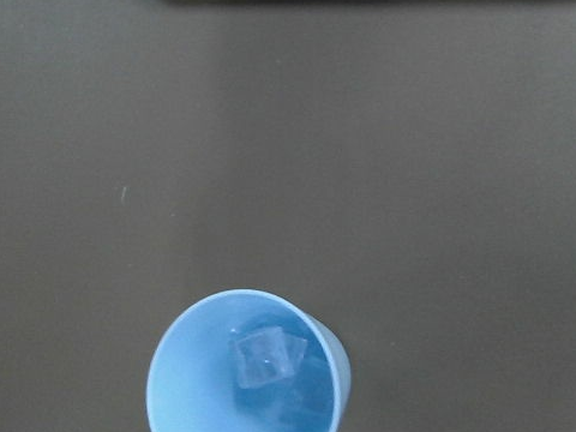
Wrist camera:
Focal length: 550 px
The estimated depth of the spot at (148,132) from the camera is 13.4 inches.
Comparing the spot at (47,7) and the spot at (443,165), the more distant object is the spot at (47,7).
In camera coordinates, the spot at (281,198) has a depth of 12.1 inches.
The distance of the spot at (489,292) from the spot at (443,165) is about 2.7 inches.
The distance from the camera to the spot at (489,292) is 10.5 inches.
The range from the camera to the spot at (33,221) is 13.9 inches.
Measured from the camera, the spot at (0,117) is 14.8 inches away.
